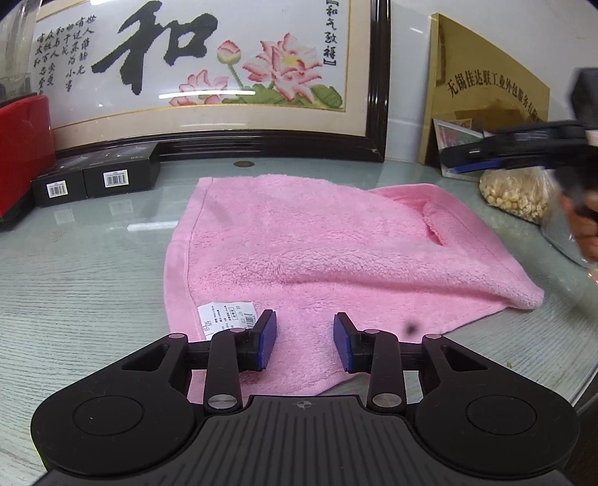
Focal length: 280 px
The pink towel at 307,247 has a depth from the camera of 22.6 centimeters.
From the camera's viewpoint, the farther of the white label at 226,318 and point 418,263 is point 418,263.
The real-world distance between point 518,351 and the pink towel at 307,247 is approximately 20.4 centimeters.
